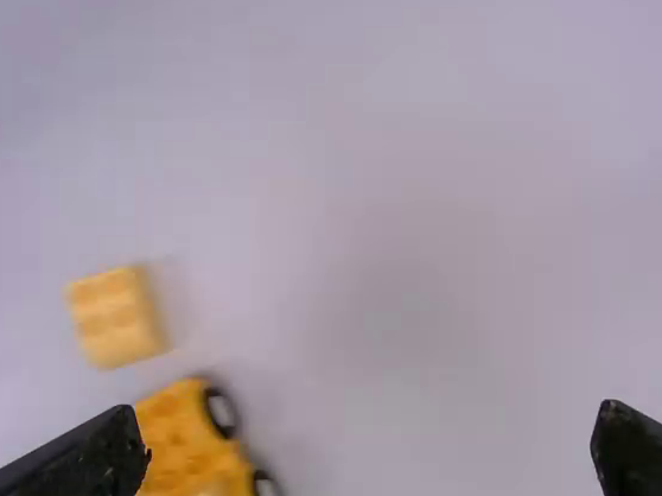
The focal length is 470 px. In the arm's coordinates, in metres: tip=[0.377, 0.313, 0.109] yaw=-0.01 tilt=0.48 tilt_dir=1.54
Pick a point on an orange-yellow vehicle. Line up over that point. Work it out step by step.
Orange-yellow vehicle: pixel (203, 490)
Going straight down, the gripper lands at: (366, 334)
Error right in the picture ~ -0.072 m
Error up in the picture ~ -0.063 m
Picture right, in the arm's axes = (cos(yaw), sin(yaw)) = (cos(-0.01), sin(-0.01)) = (1.000, -0.010)
Picture up, in the arm's axes = (-sin(yaw), cos(yaw)) = (0.010, 1.000)
Move = error right * picture right + error up * picture up = -0.072 * (1.000, -0.010) + (-0.063) * (0.010, 1.000) = (-0.073, -0.062) m
Target = tip + move = (0.377, 0.313) + (-0.073, -0.062) = (0.304, 0.251) m
Distance to move = sqrt((-0.073)**2 + (-0.062)**2) = 0.096 m
Lined up to begin with (within 0.02 m)? 0.096 >= 0.02, so no
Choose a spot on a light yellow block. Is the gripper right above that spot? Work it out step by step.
Light yellow block: pixel (110, 304)
Going straight down, the gripper lands at: (366, 334)
Error right in the picture ~ -0.120 m
Error up in the picture ~ 0.018 m
Picture right, in the arm's axes = (cos(yaw), sin(yaw)) = (cos(-0.01), sin(-0.01)) = (1.000, -0.010)
Picture up, in the arm's axes = (-sin(yaw), cos(yaw)) = (0.010, 1.000)
Move = error right * picture right + error up * picture up = -0.120 * (1.000, -0.010) + 0.018 * (0.010, 1.000) = (-0.120, 0.019) m
Target = tip + move = (0.377, 0.313) + (-0.120, 0.019) = (0.257, 0.332) m
Distance to move = sqrt((-0.120)**2 + 0.019**2) = 0.121 m
Lined up (within 0.02 m)? 0.121 >= 0.02, so no
